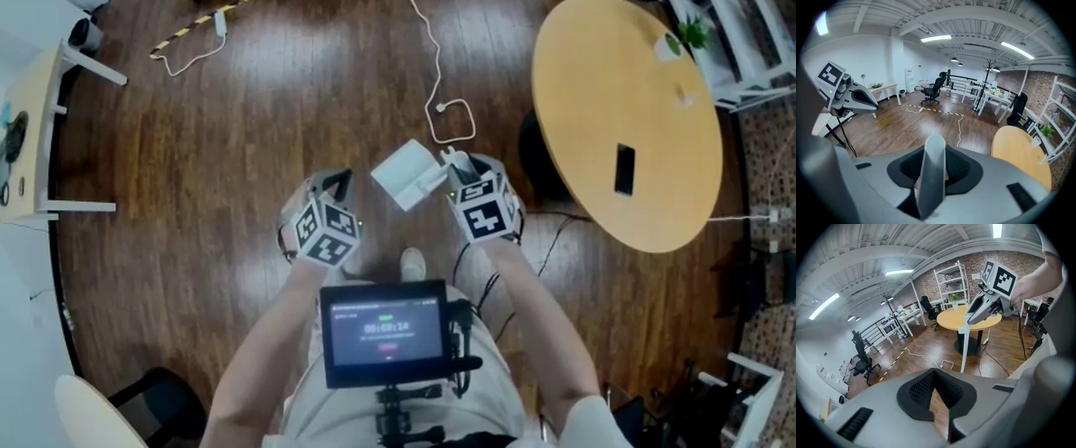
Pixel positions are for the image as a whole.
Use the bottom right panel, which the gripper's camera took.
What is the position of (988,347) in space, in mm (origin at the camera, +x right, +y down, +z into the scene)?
(1110, 272, 1097)

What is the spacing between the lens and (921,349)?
5.389ft

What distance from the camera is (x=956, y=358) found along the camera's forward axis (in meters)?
1.17

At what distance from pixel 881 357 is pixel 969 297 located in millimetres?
4006

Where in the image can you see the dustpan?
(965,348)

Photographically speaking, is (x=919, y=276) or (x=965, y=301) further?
(x=919, y=276)

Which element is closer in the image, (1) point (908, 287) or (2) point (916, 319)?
(2) point (916, 319)

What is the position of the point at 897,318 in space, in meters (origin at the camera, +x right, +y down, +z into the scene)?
(-1.299, -0.557, 2.153)

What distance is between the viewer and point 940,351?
4.668 feet

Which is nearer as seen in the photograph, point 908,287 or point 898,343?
point 898,343

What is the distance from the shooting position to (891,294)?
529.3 centimetres

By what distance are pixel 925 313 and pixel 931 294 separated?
52.76 inches

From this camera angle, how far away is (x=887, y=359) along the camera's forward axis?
1612 mm

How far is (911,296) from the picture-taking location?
4.34 meters

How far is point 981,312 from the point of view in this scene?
15.7 cm

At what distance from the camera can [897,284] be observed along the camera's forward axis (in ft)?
13.66

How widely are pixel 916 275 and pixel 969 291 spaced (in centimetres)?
314.5

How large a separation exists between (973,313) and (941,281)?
341.1 cm
